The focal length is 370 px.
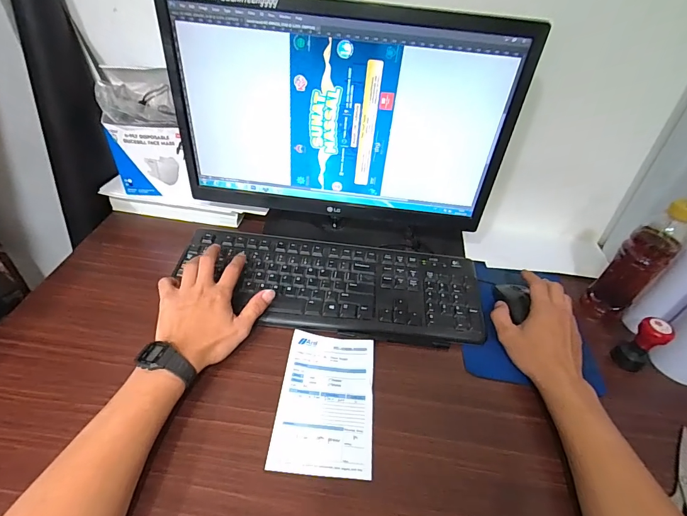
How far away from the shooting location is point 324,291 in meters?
0.517

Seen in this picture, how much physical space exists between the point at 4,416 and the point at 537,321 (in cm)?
60.5

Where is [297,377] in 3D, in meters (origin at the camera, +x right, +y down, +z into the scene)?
(-0.054, 0.142, 0.440)

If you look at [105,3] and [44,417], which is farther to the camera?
[105,3]

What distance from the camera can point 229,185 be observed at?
55.2 centimetres

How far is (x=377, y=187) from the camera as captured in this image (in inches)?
20.81

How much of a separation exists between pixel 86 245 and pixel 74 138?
17.0 cm

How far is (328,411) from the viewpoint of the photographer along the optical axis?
41.4 cm

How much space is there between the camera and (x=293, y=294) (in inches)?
20.11

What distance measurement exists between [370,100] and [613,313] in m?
0.465

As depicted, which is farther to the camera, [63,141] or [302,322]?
[63,141]

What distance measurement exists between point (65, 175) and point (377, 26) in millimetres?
544

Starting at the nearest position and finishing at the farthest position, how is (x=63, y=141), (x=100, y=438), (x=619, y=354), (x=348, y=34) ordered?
(x=100, y=438), (x=348, y=34), (x=619, y=354), (x=63, y=141)

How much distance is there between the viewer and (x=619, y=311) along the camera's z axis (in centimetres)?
53.5

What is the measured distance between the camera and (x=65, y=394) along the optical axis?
409 millimetres

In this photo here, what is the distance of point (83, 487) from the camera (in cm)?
29.3

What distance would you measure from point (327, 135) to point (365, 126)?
0.172 feet

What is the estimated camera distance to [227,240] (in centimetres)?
57.0

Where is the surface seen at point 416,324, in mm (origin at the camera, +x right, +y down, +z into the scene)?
(98, 89, 495)

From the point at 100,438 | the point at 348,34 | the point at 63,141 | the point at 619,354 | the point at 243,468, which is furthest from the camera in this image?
the point at 63,141

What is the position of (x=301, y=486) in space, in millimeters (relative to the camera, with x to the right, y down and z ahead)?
(-41, 222, 359)

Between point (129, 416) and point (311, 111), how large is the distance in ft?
1.288

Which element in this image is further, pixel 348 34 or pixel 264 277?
pixel 264 277
